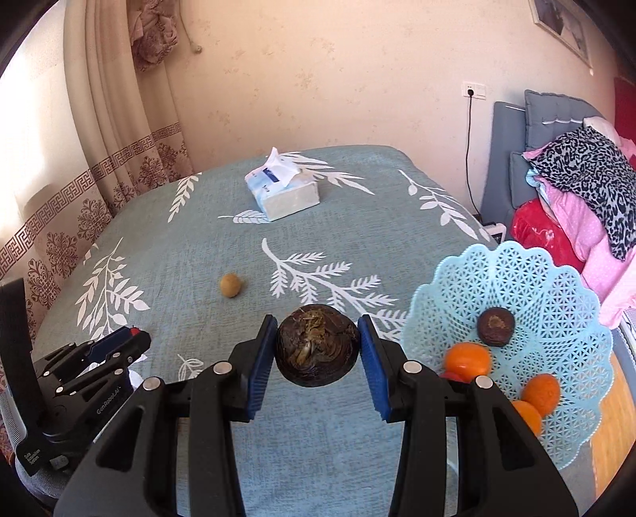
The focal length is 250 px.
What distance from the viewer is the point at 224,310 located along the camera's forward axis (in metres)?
0.26

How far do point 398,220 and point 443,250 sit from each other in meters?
0.09

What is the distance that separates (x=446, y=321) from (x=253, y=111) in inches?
44.31

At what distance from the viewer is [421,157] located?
114.3 cm

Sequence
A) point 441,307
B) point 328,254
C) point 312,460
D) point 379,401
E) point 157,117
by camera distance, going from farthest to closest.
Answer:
1. point 157,117
2. point 328,254
3. point 441,307
4. point 312,460
5. point 379,401

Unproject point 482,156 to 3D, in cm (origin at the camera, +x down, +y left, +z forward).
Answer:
(-63.4, -101.7, 112.7)

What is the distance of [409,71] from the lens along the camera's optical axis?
2.770 feet

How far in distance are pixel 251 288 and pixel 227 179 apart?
0.32 m

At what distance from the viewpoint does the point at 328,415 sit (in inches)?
6.57

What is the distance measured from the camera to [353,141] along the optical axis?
107.9 cm

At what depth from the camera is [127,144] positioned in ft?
1.92

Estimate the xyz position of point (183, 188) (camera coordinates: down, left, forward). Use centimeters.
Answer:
(-17.1, 31.1, 50.3)

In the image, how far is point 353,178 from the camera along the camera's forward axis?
0.45 meters

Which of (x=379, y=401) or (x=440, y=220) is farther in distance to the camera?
(x=440, y=220)

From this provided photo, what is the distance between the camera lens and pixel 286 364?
3.91 inches

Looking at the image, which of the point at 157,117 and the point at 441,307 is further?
the point at 157,117

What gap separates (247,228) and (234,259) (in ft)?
0.21

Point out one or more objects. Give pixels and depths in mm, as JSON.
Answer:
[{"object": "oranges", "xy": [467, 360], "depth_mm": 149}, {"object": "dark round fruit", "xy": [317, 345], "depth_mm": 98}, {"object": "pale blue basket", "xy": [513, 278], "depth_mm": 188}, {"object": "desk", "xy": [358, 222], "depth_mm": 343}]
